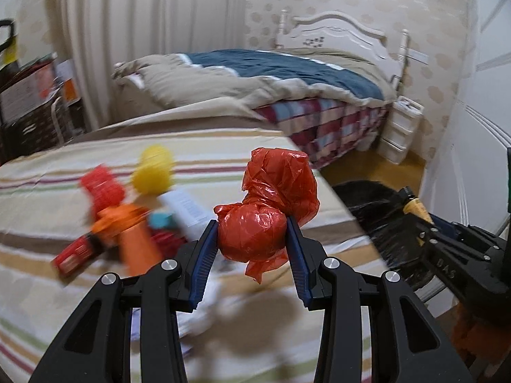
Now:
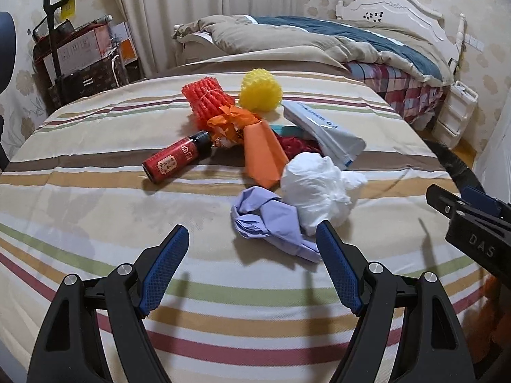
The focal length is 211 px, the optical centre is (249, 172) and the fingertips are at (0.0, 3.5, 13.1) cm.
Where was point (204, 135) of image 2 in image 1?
[93, 235]
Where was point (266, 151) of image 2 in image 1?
[140, 254]
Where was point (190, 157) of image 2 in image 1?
[87, 255]
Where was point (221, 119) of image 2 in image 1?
[102, 224]
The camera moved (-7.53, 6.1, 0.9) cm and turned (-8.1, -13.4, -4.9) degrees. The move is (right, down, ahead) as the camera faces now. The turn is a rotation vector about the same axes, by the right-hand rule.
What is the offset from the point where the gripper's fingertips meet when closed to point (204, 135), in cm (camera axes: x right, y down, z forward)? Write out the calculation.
Match in image 1: (93, 235)
Lens distortion: too large to triangulate
Estimated depth ≈ 20.0 cm
Right of the camera ≈ -4.5 cm
Down from the camera ≈ -3.6 cm
Offset = (right, down, depth) − fingertips = (-4.5, -3.6, 20.0) − (0.0, 3.5, 13.1) = (-4.5, -7.1, 6.9) cm
Between the fingers? no
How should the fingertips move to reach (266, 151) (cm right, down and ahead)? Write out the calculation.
Match in image 1: (140, 254)
Lens distortion: too large to triangulate
Estimated depth ≈ 17.8 cm
Right of the camera = (x − centre x) × depth ÷ focal length = (266 − 249) × 17.8 ÷ 211 = 1.4 cm
Down from the camera = (y − centre y) × depth ÷ focal length = (151 − 172) × 17.8 ÷ 211 = -1.8 cm
Offset = (right, down, depth) − fingertips = (1.4, -1.8, 17.8) − (0.0, 3.5, 13.1) = (1.4, -5.3, 4.7) cm
Between the fingers? no
